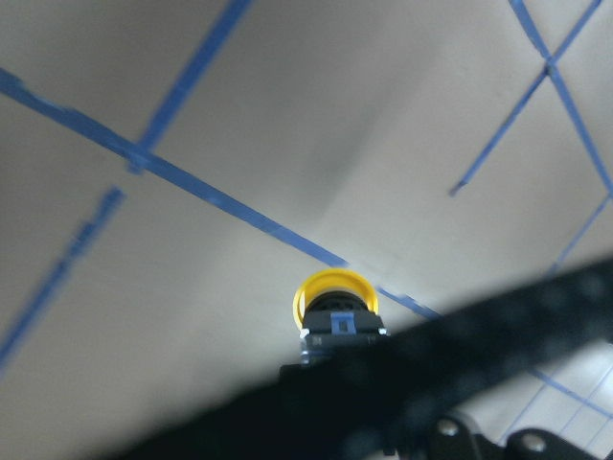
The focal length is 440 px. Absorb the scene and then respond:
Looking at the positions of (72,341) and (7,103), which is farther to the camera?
(72,341)

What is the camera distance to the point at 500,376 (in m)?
0.137

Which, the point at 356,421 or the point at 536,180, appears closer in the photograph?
the point at 356,421

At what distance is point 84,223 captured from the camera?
249 millimetres

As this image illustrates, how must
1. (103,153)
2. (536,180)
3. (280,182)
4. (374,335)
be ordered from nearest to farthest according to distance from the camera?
(374,335)
(103,153)
(280,182)
(536,180)

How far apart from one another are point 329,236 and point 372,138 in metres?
0.080

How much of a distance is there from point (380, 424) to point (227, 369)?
25.1 centimetres

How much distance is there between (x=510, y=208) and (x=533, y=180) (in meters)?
0.037

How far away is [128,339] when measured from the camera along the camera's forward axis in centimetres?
29.5

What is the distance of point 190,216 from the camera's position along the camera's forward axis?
0.911ft

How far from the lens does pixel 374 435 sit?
0.120 meters

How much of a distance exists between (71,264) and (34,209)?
3.9cm

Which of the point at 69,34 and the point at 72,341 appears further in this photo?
the point at 72,341

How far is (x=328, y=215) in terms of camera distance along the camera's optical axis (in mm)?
333

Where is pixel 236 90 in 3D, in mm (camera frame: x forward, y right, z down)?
(257, -42, -82)

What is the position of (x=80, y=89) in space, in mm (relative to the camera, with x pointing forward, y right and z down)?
(219, -113, -70)

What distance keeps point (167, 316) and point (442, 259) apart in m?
0.260

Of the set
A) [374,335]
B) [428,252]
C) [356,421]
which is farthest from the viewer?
[428,252]

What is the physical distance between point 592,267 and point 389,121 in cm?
19.2

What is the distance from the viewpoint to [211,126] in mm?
259

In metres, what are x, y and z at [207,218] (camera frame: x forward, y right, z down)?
(0.284, -0.065, -0.009)

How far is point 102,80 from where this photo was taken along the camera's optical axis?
22.2cm

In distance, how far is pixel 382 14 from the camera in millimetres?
282
